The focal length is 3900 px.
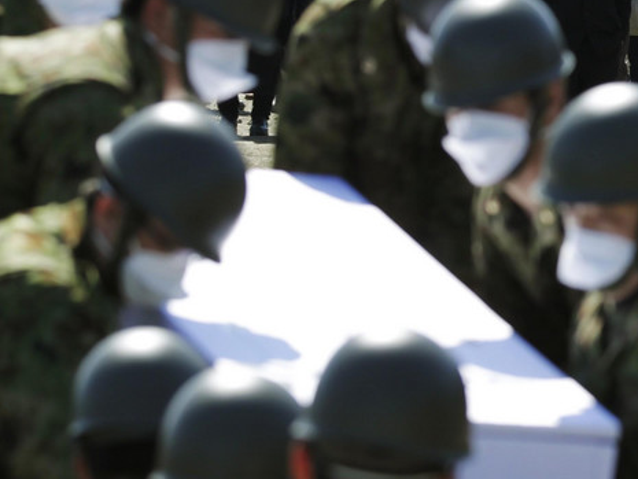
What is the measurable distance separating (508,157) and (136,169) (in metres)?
1.87

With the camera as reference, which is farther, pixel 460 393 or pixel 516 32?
pixel 516 32

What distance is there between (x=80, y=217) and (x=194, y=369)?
92 centimetres

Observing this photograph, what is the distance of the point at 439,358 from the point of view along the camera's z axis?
6512mm

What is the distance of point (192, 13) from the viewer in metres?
9.40

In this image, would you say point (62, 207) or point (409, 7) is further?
point (409, 7)

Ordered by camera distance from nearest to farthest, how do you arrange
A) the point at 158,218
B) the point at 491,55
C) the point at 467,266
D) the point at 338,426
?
the point at 338,426 → the point at 158,218 → the point at 491,55 → the point at 467,266

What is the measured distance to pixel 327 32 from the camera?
11277 mm

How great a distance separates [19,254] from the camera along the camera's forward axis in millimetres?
7766

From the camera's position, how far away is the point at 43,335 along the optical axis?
7616 mm

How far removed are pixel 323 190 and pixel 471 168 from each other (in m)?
1.57

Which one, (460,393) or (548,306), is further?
(548,306)

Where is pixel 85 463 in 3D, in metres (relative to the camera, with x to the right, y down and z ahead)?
(-0.42, 0.41, 7.10)

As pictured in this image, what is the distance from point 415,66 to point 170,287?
3275 millimetres

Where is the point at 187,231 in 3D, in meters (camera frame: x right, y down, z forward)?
(-0.26, -0.02, 7.83)

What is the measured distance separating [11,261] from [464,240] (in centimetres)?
384

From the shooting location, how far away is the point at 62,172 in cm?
884

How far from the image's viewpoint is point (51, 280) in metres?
7.69

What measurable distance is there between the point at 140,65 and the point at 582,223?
144cm

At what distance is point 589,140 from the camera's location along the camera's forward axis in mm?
8237

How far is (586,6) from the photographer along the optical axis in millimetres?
24572

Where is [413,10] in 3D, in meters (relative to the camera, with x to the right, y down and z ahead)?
(0.26, -0.63, 10.79)

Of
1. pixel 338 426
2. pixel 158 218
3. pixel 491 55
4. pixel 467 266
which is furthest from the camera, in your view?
pixel 467 266
